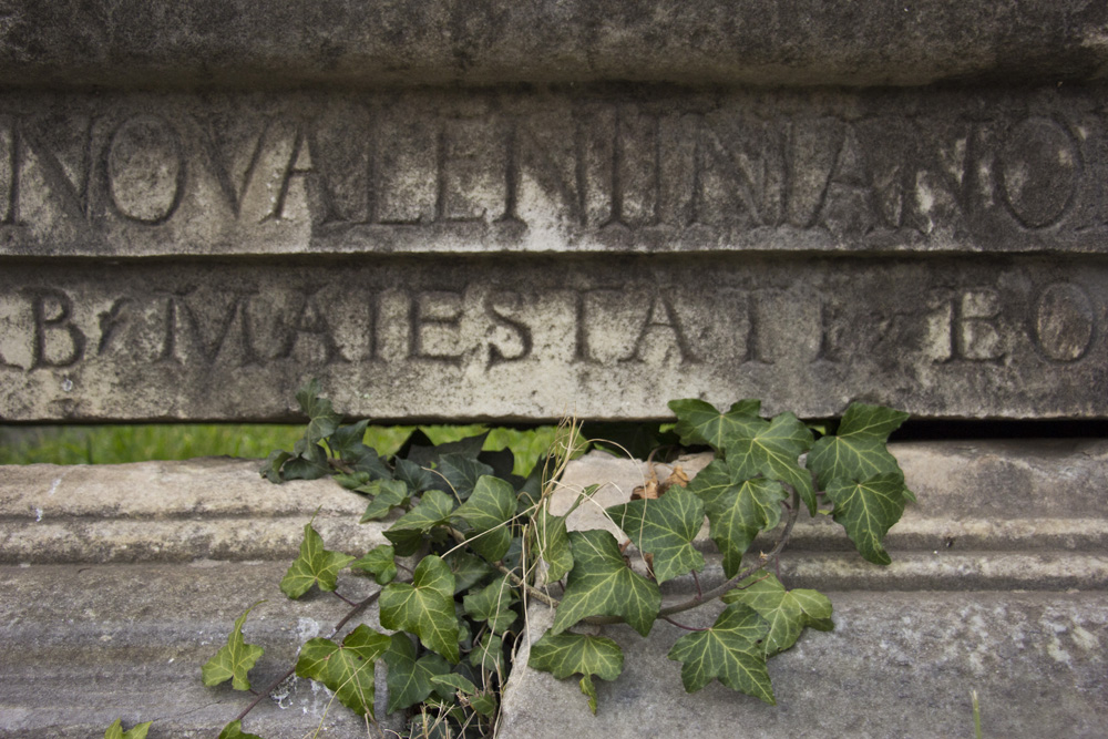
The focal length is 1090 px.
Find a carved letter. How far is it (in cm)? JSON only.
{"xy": [145, 170], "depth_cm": 80.4}
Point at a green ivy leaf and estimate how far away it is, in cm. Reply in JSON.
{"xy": [727, 654], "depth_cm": 64.0}
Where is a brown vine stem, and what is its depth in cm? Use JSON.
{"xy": [728, 583], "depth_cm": 69.0}
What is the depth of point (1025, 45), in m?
0.743
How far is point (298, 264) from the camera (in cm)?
82.4
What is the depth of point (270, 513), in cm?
78.8
